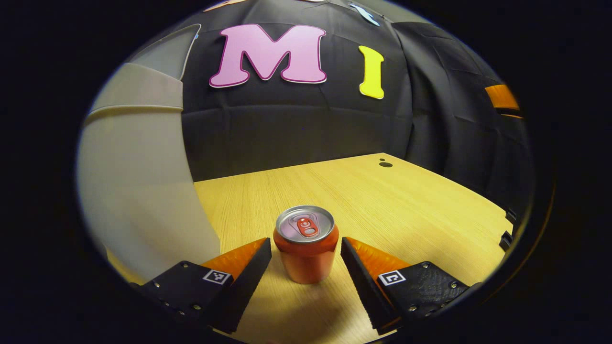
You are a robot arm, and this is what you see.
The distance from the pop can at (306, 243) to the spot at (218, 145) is 43.6 centimeters.
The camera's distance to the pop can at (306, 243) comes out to 10.9 centimeters.
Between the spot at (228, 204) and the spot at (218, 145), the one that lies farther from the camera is the spot at (218, 145).
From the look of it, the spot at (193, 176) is 41.9 centimeters from the camera.
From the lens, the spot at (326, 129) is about 50.6 centimeters away.
